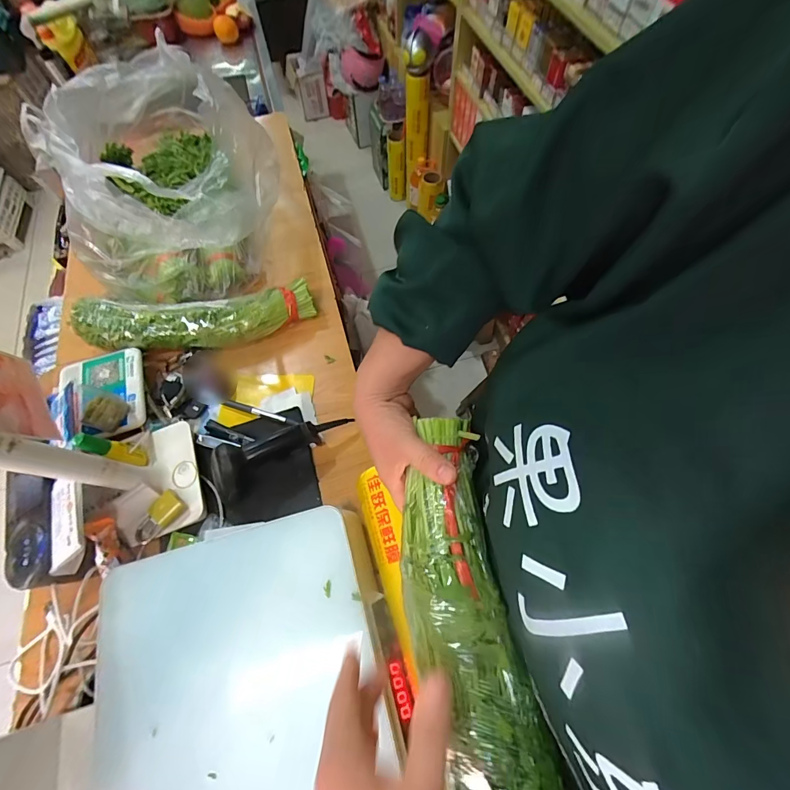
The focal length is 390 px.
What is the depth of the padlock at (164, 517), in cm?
50.4
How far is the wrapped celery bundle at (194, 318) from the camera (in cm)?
62.0
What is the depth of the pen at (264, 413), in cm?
58.9
